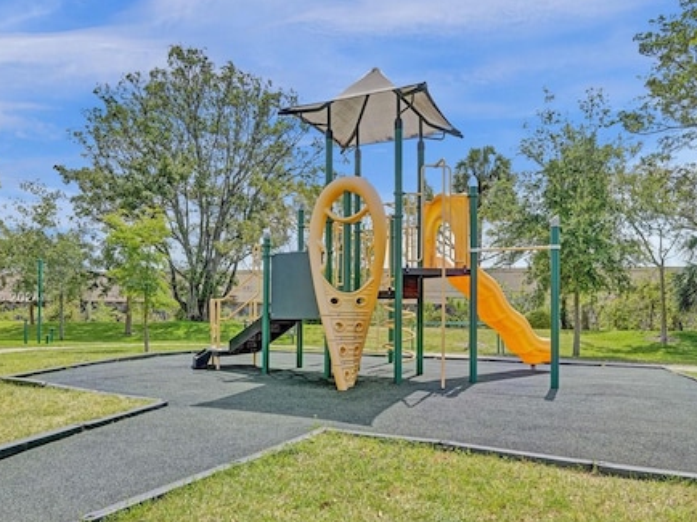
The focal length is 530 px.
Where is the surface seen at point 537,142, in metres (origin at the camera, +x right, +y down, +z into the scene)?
(6.04, -3.75, 17.26)

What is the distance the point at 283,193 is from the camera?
28965 millimetres

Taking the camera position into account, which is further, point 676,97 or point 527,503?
point 676,97

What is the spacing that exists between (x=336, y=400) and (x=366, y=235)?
451 centimetres

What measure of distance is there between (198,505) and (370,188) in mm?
6037

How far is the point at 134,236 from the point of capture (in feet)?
51.3

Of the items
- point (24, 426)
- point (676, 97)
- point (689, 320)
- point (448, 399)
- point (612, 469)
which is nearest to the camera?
point (612, 469)

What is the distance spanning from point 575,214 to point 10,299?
40.9 m

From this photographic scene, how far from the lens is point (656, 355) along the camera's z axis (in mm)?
17097

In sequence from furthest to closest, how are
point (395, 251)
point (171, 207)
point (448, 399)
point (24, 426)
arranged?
point (171, 207) → point (395, 251) → point (448, 399) → point (24, 426)

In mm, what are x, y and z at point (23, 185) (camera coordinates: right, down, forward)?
(-16496, -3761, 27226)

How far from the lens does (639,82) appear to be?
19788 millimetres

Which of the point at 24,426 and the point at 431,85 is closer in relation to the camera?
the point at 24,426

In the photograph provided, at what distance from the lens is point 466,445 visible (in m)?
4.78

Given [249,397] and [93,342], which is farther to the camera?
[93,342]

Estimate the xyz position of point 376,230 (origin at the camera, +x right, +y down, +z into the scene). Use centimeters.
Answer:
(45, -47, 848)

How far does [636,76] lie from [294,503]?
2124cm

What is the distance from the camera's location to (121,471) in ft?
13.9

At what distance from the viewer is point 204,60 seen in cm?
2859

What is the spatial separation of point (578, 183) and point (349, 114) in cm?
896

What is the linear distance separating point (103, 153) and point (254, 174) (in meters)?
7.93

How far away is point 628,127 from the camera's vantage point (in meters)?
19.7

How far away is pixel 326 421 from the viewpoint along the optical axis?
5.92 metres
